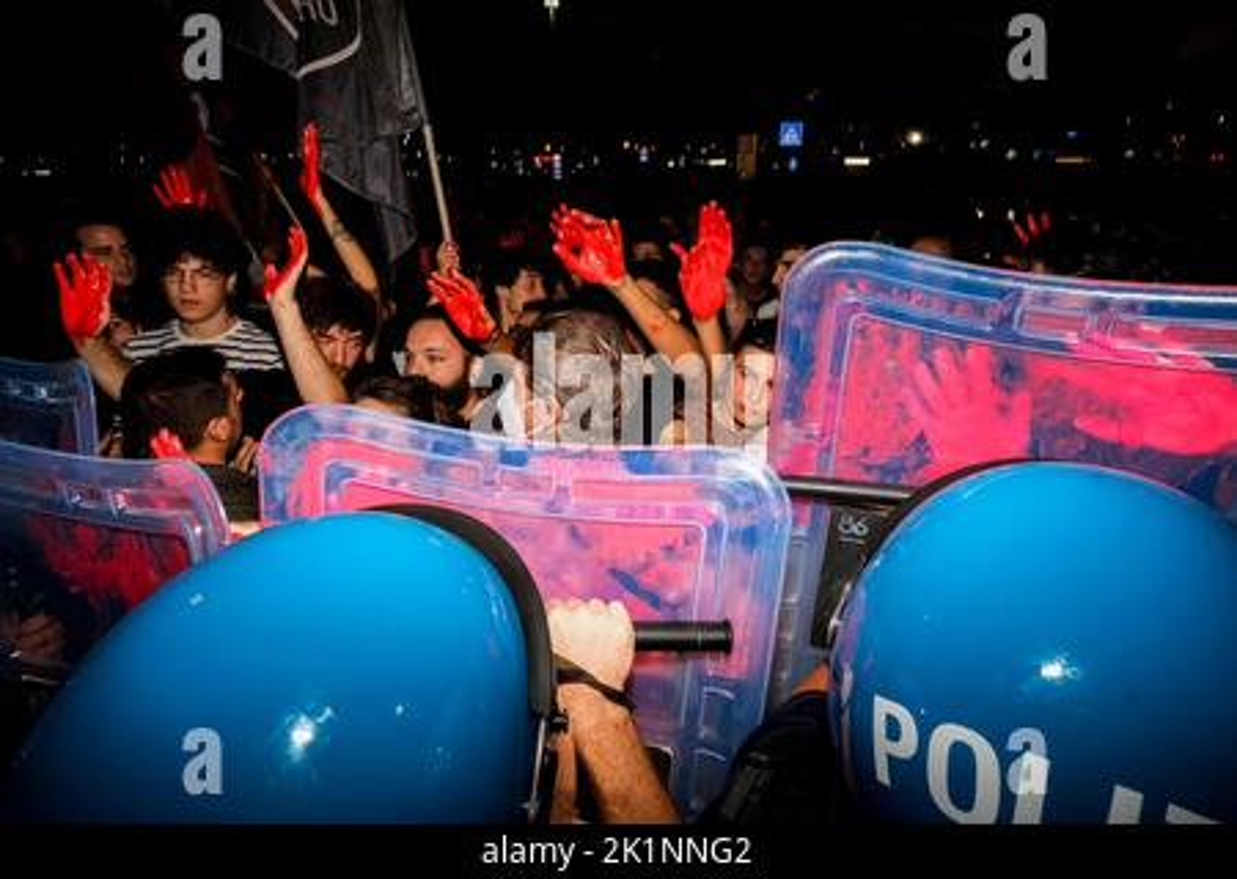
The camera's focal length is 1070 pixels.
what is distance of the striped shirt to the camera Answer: 3.26 m
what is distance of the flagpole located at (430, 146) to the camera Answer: 3.54 m
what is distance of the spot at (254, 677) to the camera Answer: 1.02 m
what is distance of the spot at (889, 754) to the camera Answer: 1.14 m
